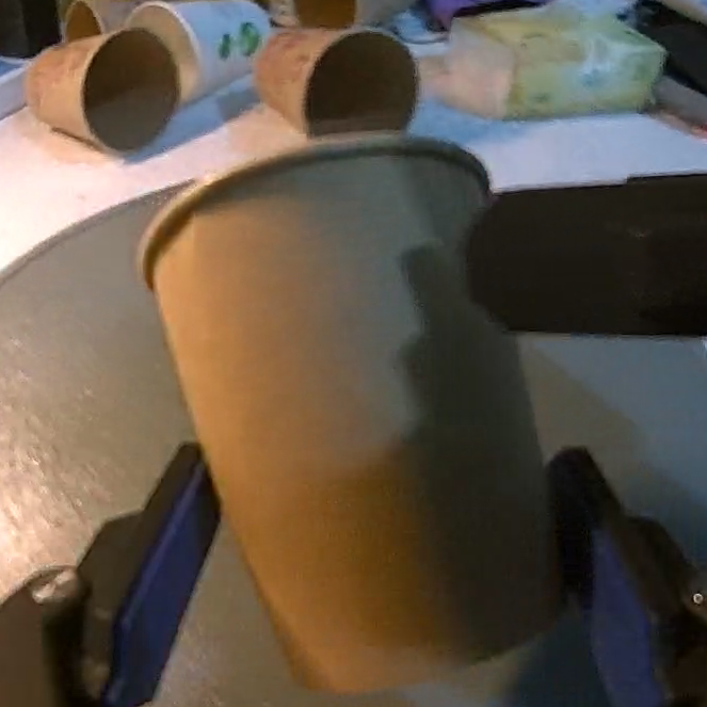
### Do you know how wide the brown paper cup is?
5.2 cm

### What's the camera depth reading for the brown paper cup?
9.0 cm

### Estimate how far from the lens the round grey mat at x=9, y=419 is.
19.8 cm

